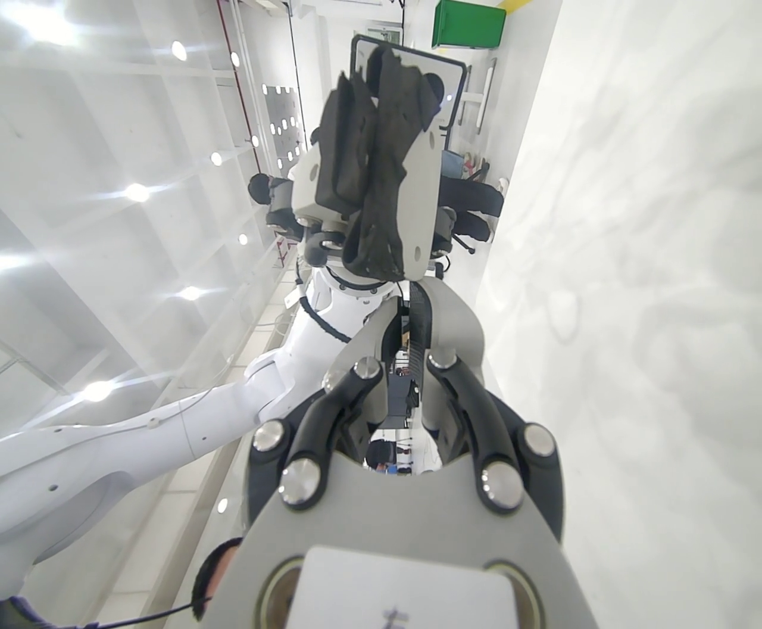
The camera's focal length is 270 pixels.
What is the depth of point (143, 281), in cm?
367.1
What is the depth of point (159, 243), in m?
3.84
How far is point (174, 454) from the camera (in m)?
0.36
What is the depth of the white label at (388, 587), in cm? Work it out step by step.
Physical size ≈ 3.7 cm
Edge pixels: (297, 587), (511, 587)
Size in pixels = 511 − 297 = 214 px
Depth = focal length × physical size / size in pixels = 270 × 3.7 / 214 = 4.7 cm
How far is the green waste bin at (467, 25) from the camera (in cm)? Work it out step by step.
Physical size ≈ 47.2 cm
Edge pixels: (434, 22), (502, 29)
Size in pixels = √((502 − 434)² + (29 − 22)²) = 68 px
Depth = focal length × physical size / size in pixels = 270 × 47.2 / 68 = 187.4 cm
